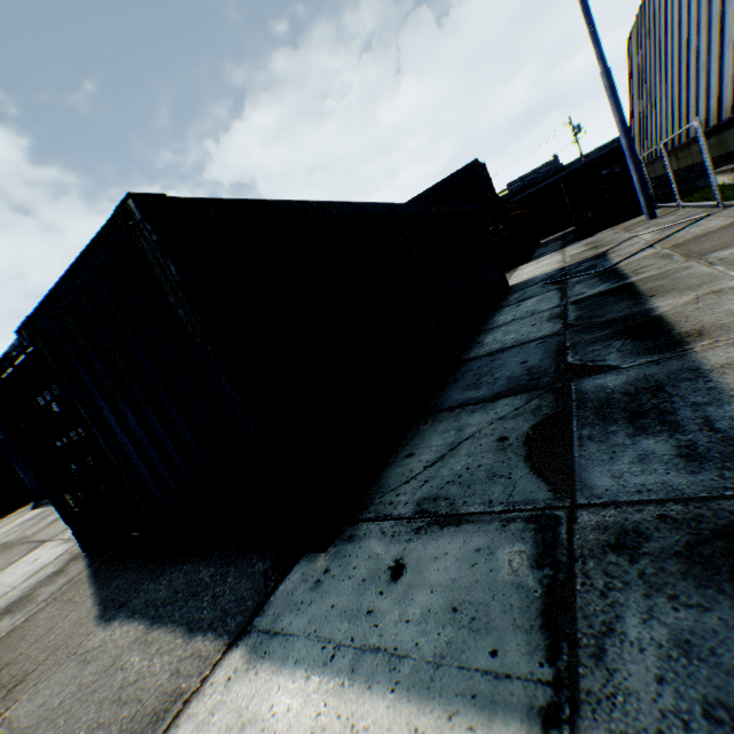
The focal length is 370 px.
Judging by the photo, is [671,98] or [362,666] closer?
[362,666]

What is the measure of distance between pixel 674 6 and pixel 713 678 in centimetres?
2814

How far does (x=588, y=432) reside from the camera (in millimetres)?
2898

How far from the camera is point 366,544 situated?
2834 millimetres

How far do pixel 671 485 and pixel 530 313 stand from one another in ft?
19.8

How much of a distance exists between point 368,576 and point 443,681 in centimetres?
91

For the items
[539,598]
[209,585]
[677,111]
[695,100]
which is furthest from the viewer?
[677,111]

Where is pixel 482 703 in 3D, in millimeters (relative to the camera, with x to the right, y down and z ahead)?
(473, 1381, 1506)

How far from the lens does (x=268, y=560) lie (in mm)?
3240

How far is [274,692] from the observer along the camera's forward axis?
78.1 inches

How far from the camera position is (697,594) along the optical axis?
5.01 feet

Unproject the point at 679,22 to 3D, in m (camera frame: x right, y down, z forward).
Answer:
(14.57, -16.07, 17.11)

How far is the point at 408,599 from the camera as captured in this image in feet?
7.10

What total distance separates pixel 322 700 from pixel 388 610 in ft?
1.73

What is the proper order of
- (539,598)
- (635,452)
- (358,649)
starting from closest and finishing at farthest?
1. (539,598)
2. (358,649)
3. (635,452)

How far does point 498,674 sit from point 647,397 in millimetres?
2478

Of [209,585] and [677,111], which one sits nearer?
[209,585]

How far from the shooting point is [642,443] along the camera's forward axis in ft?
8.26

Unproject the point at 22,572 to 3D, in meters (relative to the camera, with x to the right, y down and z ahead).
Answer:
(-5.99, 3.58, 6.38)

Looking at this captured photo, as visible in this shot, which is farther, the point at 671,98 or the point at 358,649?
the point at 671,98

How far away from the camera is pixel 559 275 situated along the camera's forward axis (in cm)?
1033

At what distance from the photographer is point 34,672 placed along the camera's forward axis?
3.22 metres

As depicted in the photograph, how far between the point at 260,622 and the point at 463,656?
151 cm
